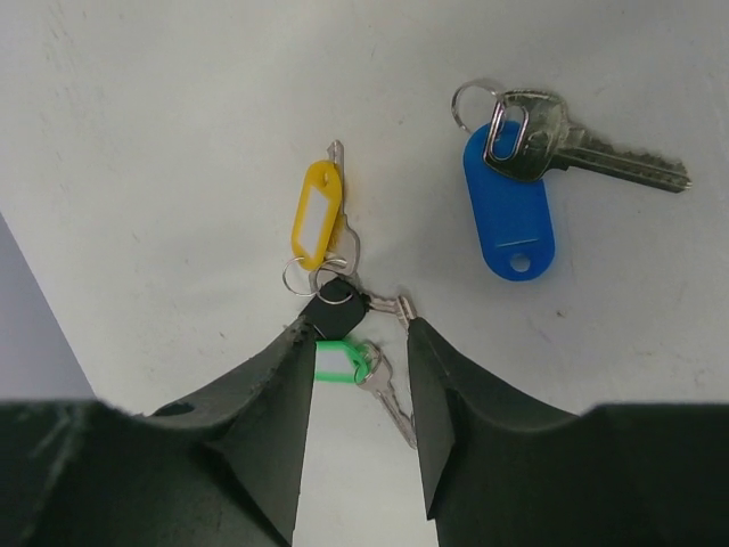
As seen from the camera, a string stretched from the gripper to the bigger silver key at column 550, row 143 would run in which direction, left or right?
Right.
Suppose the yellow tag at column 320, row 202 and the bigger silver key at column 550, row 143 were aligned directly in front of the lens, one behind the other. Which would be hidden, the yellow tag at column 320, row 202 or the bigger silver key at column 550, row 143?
The yellow tag.
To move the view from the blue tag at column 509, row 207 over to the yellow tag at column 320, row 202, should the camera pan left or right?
Left.
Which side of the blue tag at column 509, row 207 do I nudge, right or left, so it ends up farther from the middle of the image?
Left.
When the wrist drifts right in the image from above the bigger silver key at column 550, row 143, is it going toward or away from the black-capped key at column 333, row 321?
Away from.
